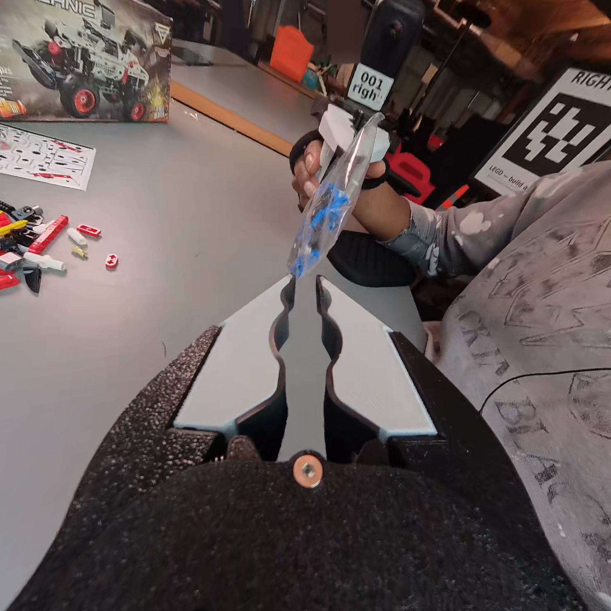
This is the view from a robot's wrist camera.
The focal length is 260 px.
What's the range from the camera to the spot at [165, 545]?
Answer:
I'd say 0.042 m.
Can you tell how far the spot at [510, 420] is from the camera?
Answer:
That's 0.233 m.
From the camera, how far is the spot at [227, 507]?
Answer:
It's about 0.047 m away.
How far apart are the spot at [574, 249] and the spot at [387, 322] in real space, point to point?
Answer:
I get 0.200 m.
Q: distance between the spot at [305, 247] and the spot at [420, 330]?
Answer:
Best guess: 0.278 m.
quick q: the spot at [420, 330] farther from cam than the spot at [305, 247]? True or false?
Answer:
true
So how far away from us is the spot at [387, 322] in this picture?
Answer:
Roughly 0.350 m.
